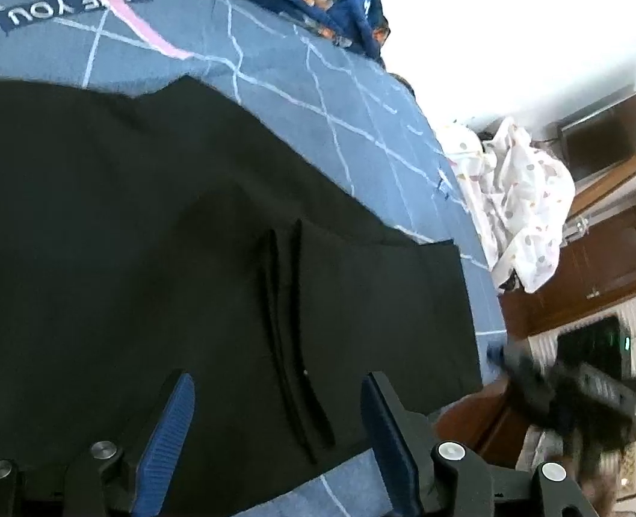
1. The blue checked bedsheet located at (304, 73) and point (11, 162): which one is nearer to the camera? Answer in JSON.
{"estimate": "point (11, 162)"}
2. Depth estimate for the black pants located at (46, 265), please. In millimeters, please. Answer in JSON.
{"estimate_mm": 108}
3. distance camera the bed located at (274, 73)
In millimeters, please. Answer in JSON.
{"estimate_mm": 329}
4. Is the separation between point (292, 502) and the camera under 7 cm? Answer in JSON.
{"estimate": false}
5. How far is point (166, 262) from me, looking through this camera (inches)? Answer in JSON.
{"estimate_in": 6.0}
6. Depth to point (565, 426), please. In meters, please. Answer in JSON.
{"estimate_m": 0.241}
